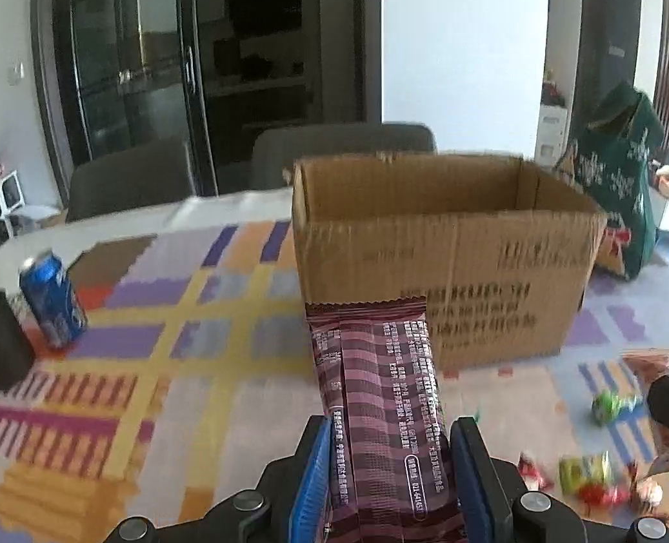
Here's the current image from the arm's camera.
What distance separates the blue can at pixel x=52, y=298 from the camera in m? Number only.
0.372
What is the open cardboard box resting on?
The patterned table
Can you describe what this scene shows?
A gripper holds a maroon striped packet above a table with a colourful patterned covering. An open cardboard box, a blue can and some small, brightly wrapped items are on the table. Dark chairs and a glass-fronted cabinet or door are behind it.
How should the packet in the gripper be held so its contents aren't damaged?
Gently, without squeezing hard
